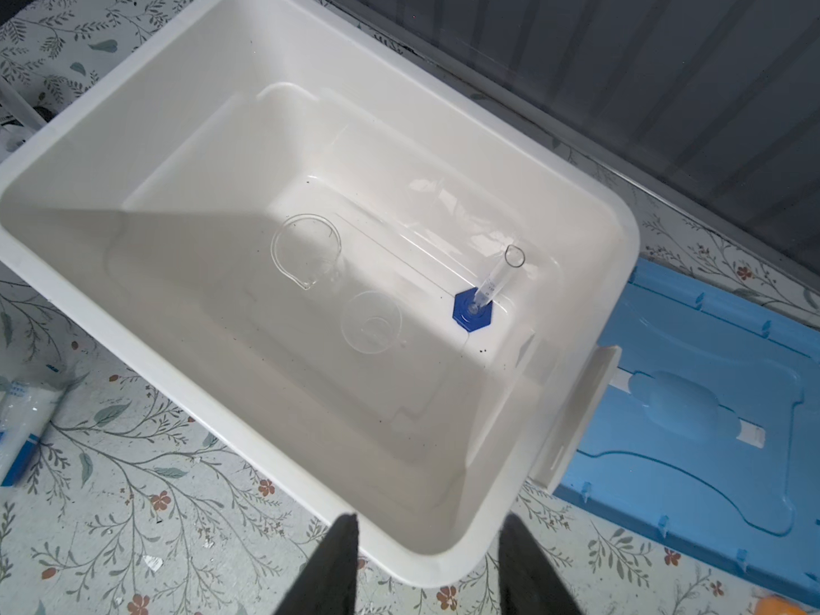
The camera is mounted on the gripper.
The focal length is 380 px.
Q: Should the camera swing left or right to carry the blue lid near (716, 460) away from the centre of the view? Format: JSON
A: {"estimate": "left"}
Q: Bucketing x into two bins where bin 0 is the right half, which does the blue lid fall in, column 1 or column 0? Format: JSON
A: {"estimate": "column 0"}
